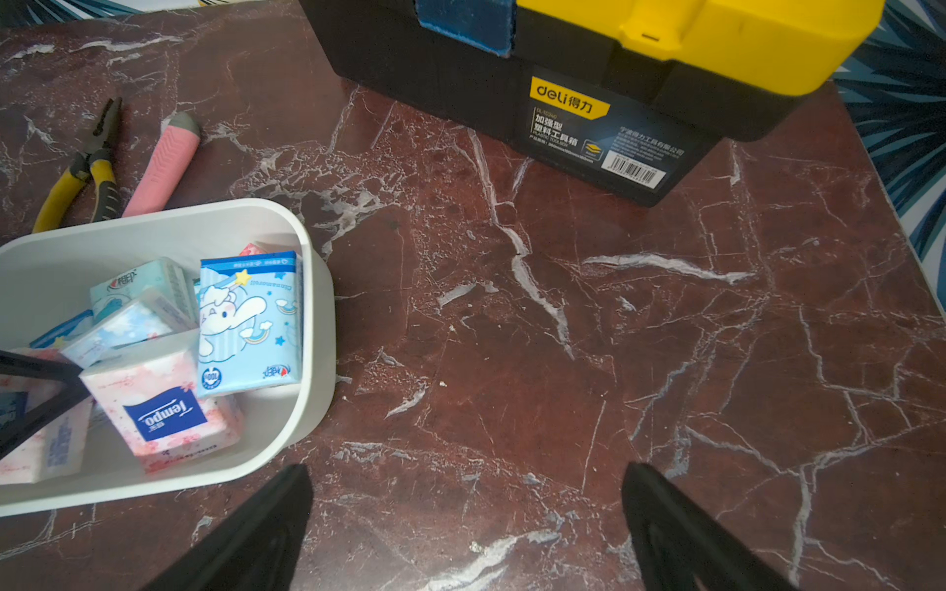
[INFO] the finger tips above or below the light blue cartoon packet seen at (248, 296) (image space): below
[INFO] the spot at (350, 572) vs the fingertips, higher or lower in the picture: lower
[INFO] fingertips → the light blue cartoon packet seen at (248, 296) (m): 0.166
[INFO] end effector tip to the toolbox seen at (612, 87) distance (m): 0.202
